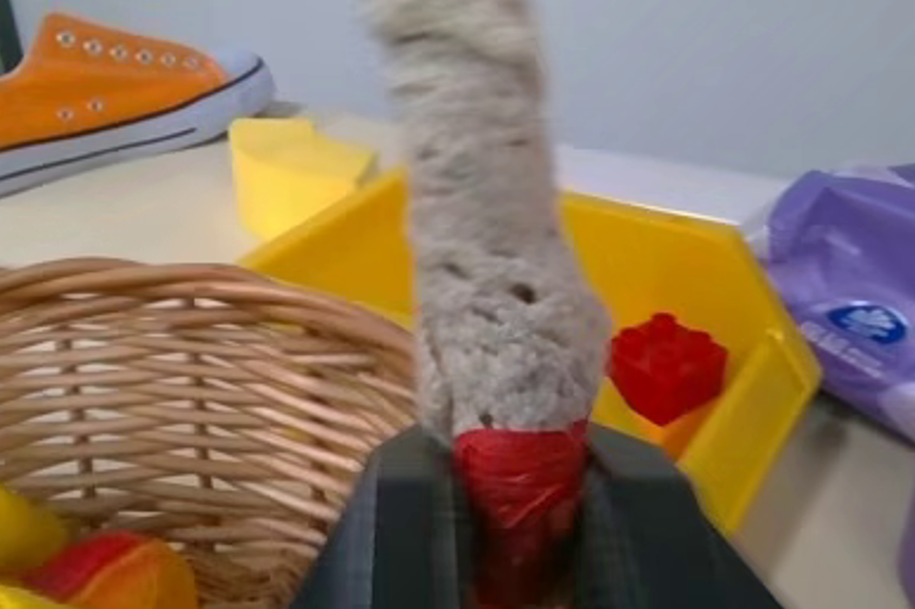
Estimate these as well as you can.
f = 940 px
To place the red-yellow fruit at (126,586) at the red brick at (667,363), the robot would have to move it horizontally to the right in the image.
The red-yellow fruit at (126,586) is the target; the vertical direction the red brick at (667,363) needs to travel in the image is down.
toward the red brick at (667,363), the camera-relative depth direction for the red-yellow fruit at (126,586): farther
